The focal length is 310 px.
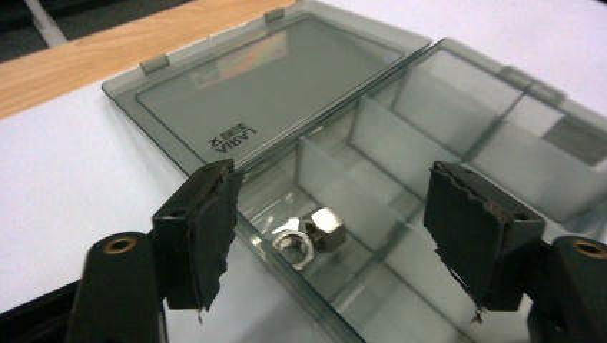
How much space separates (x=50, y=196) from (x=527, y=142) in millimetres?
265

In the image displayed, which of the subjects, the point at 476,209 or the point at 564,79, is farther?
the point at 564,79

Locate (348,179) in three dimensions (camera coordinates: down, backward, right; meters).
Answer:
(0.003, -0.142, 0.021)

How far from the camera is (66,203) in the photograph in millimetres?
167

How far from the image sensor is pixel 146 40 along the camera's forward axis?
29.3cm

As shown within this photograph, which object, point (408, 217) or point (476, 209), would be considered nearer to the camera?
point (476, 209)

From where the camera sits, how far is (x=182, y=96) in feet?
0.701

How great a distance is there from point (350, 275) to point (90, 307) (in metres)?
0.123

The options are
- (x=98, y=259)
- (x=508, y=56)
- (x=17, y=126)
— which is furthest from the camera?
(x=508, y=56)

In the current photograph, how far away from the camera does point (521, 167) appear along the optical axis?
0.599ft

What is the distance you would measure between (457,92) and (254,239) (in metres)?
0.147

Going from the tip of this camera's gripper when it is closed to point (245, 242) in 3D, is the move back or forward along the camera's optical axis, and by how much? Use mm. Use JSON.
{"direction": "forward", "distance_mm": 46}

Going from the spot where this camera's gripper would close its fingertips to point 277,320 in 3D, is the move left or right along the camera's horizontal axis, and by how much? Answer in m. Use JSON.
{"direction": "left", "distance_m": 0.022}

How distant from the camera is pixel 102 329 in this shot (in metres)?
0.047

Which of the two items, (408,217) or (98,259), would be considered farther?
(408,217)

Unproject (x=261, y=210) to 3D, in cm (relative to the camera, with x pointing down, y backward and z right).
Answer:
(2.2, -17.2, -2.3)

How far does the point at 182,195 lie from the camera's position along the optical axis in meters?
0.076

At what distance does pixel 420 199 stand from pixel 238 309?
0.118m

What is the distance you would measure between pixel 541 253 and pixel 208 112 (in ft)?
0.626

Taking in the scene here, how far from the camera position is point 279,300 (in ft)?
0.483

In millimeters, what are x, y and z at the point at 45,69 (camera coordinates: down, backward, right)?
(-86, -258, -216)

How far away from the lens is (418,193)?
185 millimetres

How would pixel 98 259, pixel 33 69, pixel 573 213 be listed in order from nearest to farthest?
pixel 98 259 < pixel 573 213 < pixel 33 69

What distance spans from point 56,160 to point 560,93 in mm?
318

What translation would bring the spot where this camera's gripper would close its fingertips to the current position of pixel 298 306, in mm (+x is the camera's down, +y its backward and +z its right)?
(56, -33, -12)

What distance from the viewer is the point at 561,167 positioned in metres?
0.167

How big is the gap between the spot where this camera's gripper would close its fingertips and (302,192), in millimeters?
68
